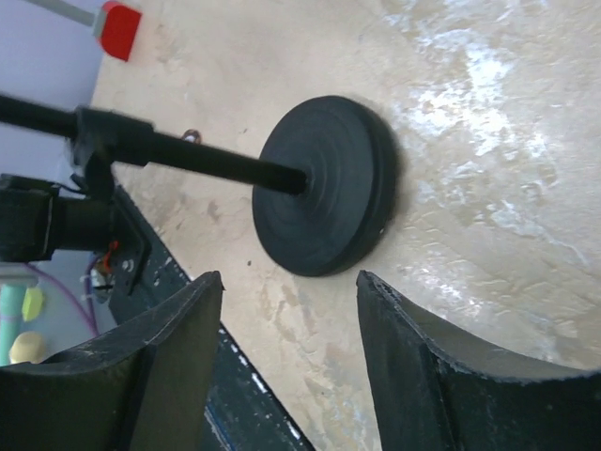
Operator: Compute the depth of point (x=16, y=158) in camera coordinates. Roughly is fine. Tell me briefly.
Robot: Point (x=16, y=158) lies at roughly 653 millimeters from the camera.
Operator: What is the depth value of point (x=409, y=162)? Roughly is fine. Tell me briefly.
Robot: Point (x=409, y=162) lies at roughly 227 millimeters from the camera.
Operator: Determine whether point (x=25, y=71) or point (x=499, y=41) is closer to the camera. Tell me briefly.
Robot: Of point (x=499, y=41) and point (x=25, y=71), the one nearer the lens is point (x=499, y=41).
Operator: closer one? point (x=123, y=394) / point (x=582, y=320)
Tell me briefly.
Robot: Between point (x=582, y=320) and point (x=123, y=394), the nearer to the camera turns out to be point (x=123, y=394).
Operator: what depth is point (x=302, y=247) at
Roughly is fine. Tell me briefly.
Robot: The camera is separated from point (x=302, y=247) by 255 millimeters.
